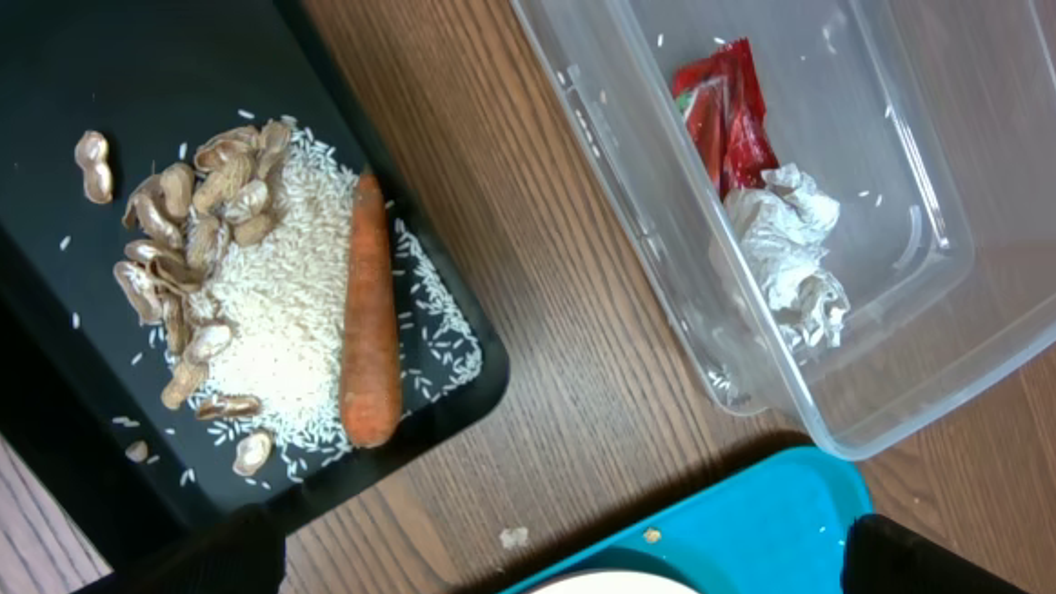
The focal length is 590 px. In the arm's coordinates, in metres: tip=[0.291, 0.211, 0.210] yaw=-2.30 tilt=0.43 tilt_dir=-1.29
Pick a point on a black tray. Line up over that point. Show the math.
Black tray: at (57, 73)
Where the gripper would land: (465, 356)
Error right in the picture ≈ -0.171 m
Error up in the picture ≈ 0.126 m
Picture right, in the arm's axes = (cos(yaw), sin(yaw)) = (cos(-2.30), sin(-2.30)) = (-0.666, -0.746)
Picture up, in the arm's axes = (-sin(yaw), cos(yaw)) = (0.746, -0.666)
Move = error right × picture right + error up × picture up = -0.171 × (-0.666, -0.746) + 0.126 × (0.746, -0.666) = (0.208, 0.044) m
Goal = tip + move = (0.291, 0.211) + (0.208, 0.044) = (0.499, 0.255) m
Length of the move = √(0.208² + 0.044²) = 0.213 m
Lined up before the move (within 0.02 m)? 0.213 ≥ 0.02, so no
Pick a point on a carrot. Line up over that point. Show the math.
Carrot: at (362, 311)
Where the gripper would land: (465, 356)
Error right in the picture ≈ -0.047 m
Error up in the picture ≈ 0.025 m
Picture right, in the arm's axes = (cos(yaw), sin(yaw)) = (cos(-2.30), sin(-2.30)) = (-0.666, -0.746)
Picture up, in the arm's axes = (-sin(yaw), cos(yaw)) = (0.746, -0.666)
Move = error right × picture right + error up × picture up = -0.047 × (-0.666, -0.746) + 0.025 × (0.746, -0.666) = (0.050, 0.018) m
Goal = tip + move = (0.291, 0.211) + (0.050, 0.018) = (0.341, 0.229) m
Length of the move = √(0.050² + 0.018²) = 0.053 m
Lined up before the move (within 0.02 m)? 0.053 ≥ 0.02, so no
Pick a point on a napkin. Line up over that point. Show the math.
Napkin: at (793, 255)
Where the gripper would land: (465, 356)
Error right in the picture ≈ 0.136 m
Error up in the picture ≈ 0.052 m
Picture right, in the arm's axes = (cos(yaw), sin(yaw)) = (cos(-2.30), sin(-2.30)) = (-0.666, -0.746)
Picture up, in the arm's axes = (-sin(yaw), cos(yaw)) = (0.746, -0.666)
Move = error right × picture right + error up × picture up = 0.136 × (-0.666, -0.746) + 0.052 × (0.746, -0.666) = (-0.052, -0.136) m
Goal = tip + move = (0.291, 0.211) + (-0.052, -0.136) = (0.239, 0.075) m
Length of the move = √((-0.052)² + (-0.136)²) = 0.146 m
Lined up before the move (within 0.02 m)? 0.146 ≥ 0.02, so no
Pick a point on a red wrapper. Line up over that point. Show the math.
Red wrapper: at (727, 109)
Where the gripper would land: (465, 356)
Error right in the picture ≈ 0.125 m
Error up in the picture ≈ 0.124 m
Picture right, in the arm's axes = (cos(yaw), sin(yaw)) = (cos(-2.30), sin(-2.30)) = (-0.666, -0.746)
Picture up, in the arm's axes = (-sin(yaw), cos(yaw)) = (0.746, -0.666)
Move = error right × picture right + error up × picture up = 0.125 × (-0.666, -0.746) + 0.124 × (0.746, -0.666) = (0.009, -0.176) m
Goal = tip + move = (0.291, 0.211) + (0.009, -0.176) = (0.300, 0.035) m
Length of the move = √(0.009² + (-0.176)²) = 0.176 m
Lined up before the move (within 0.02 m)? 0.176 ≥ 0.02, so no
